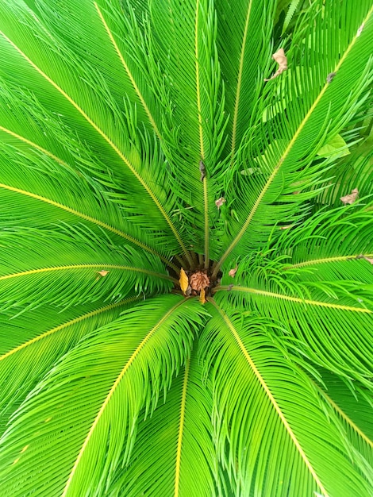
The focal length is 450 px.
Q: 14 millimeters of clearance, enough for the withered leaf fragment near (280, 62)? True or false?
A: False.
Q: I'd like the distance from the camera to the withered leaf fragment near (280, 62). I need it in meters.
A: 0.80 meters.
